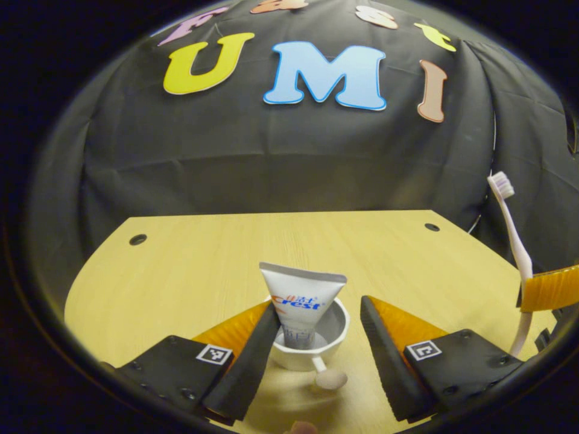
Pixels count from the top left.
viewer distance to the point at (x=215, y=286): 29.3 cm.
